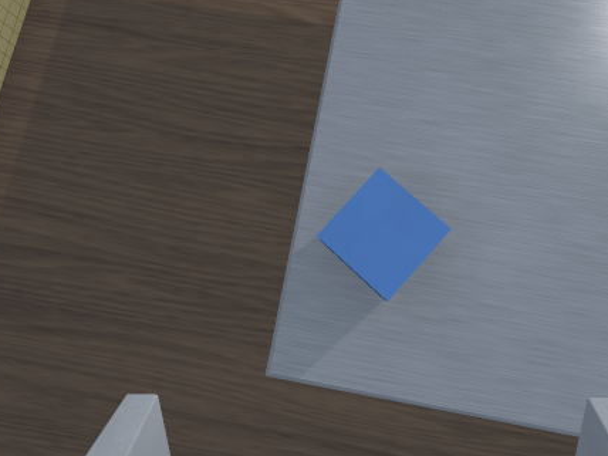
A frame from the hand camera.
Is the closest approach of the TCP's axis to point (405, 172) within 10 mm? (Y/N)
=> N
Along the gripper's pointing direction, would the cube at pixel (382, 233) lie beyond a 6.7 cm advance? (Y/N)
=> Y
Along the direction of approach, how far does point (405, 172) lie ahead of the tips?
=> Looks like 13.6 cm.
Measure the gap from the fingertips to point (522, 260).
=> Estimated at 13.5 cm.
